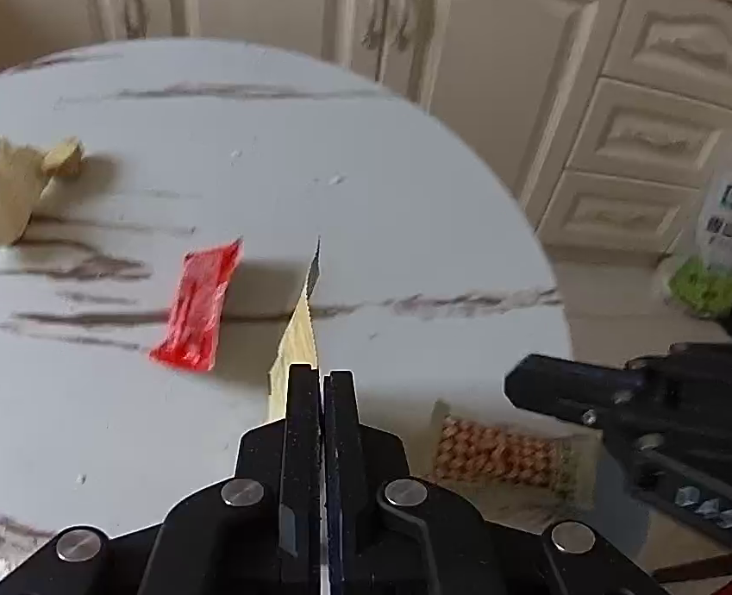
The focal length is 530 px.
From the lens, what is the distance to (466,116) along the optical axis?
0.95 meters

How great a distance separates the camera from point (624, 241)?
122.3cm

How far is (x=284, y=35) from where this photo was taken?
822 mm

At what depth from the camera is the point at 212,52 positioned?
431mm

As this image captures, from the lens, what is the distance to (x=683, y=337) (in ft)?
3.96

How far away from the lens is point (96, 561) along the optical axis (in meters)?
0.06

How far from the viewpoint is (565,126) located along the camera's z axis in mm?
966

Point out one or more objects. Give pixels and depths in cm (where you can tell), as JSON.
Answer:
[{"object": "chequered packet", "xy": [503, 453]}, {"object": "flat brown paper bag", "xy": [298, 329]}, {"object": "crumpled beige wrapper", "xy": [15, 190], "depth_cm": 27.2}, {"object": "red wrapper", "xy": [200, 305]}]

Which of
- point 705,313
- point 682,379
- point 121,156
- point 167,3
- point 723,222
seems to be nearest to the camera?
point 682,379

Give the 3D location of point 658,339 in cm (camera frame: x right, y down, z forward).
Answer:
(72.2, 11.4, 119.4)

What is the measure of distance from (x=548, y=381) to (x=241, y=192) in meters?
0.23

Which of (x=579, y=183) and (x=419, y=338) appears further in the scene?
(x=579, y=183)

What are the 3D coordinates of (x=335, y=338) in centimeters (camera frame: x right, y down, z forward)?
(-1.5, 2.0, 26.6)

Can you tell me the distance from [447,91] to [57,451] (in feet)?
2.88

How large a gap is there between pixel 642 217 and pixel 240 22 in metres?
0.98

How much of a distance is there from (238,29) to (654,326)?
1149 mm

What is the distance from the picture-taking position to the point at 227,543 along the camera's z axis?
7.4cm

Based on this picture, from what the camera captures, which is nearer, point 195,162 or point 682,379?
point 682,379
